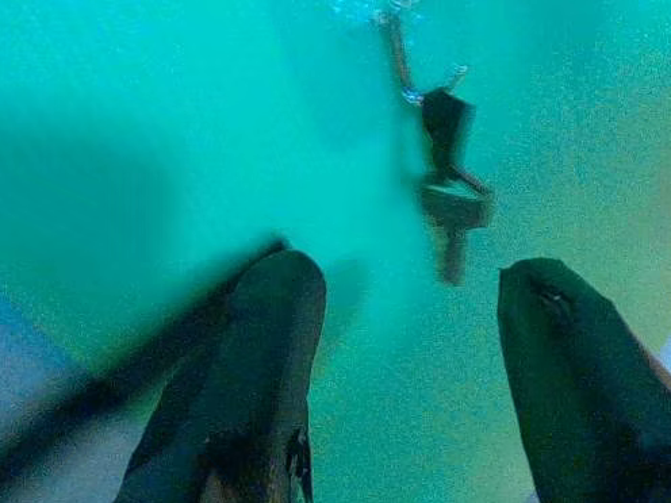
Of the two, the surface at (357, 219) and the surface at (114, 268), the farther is the surface at (357, 219).
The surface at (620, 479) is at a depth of 62 mm.
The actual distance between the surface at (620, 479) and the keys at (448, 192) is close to 78 mm.
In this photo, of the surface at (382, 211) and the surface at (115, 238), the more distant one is the surface at (382, 211).
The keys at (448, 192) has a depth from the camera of 129 mm.
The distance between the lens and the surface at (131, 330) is 96 mm.
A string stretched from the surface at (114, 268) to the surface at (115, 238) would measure 5 mm.
